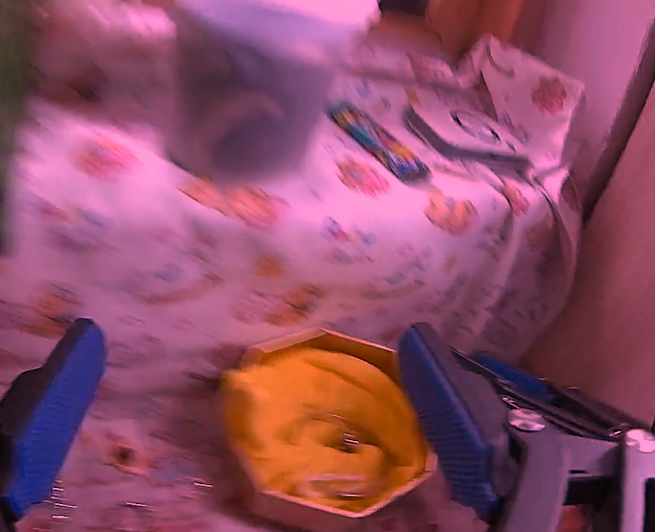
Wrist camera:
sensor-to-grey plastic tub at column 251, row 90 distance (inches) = 6.7
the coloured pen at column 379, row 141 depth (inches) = 10.3
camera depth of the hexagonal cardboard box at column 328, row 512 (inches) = 7.8
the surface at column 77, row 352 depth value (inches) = 3.7
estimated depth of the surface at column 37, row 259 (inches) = 6.1
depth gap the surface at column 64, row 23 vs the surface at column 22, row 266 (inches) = 1.3
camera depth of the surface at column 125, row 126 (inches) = 8.2
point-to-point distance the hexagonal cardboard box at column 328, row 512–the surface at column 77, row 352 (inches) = 6.2
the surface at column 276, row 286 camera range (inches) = 9.2
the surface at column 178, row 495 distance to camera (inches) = 8.6
